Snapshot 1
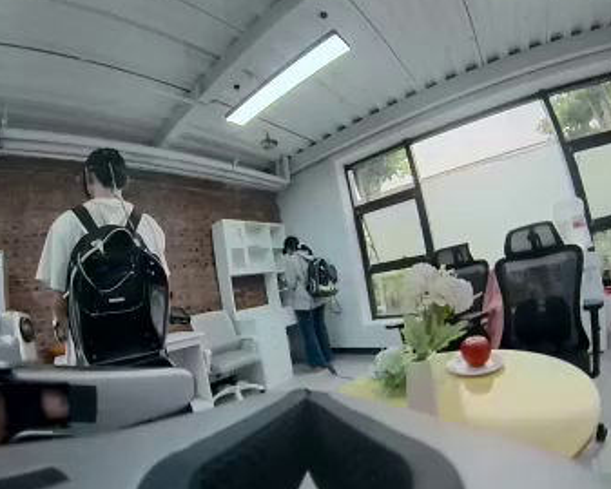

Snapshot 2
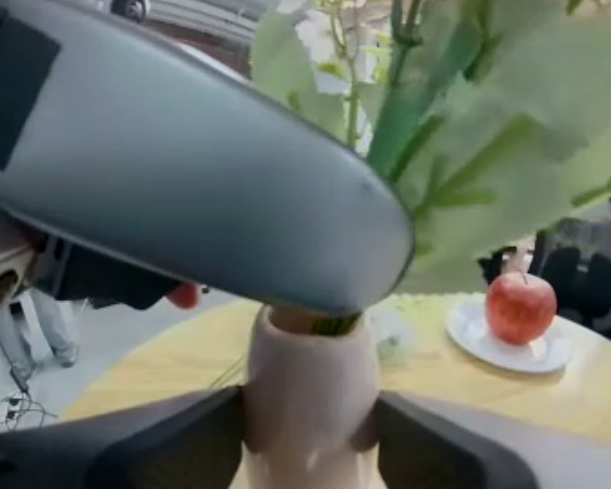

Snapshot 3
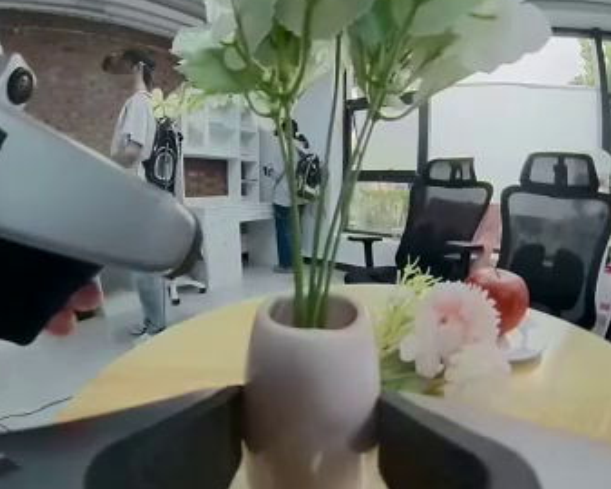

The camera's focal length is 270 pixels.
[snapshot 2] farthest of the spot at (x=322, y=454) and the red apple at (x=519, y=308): The red apple at (x=519, y=308).
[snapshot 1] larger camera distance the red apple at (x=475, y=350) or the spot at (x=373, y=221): The spot at (x=373, y=221).
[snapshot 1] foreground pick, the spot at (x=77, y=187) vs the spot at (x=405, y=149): The spot at (x=77, y=187).
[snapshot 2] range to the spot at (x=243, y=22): 227 cm.
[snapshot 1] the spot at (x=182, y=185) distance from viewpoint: 305 cm.
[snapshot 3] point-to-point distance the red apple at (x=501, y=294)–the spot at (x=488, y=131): 277 cm.
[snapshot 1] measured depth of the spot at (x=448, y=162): 301 cm.
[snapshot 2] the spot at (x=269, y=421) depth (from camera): 8 cm.
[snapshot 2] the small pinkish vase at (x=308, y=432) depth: 7 cm.
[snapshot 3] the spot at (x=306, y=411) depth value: 8 cm.
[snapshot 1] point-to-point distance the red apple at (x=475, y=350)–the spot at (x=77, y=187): 323 cm.
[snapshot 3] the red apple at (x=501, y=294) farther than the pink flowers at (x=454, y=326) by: 9 cm.
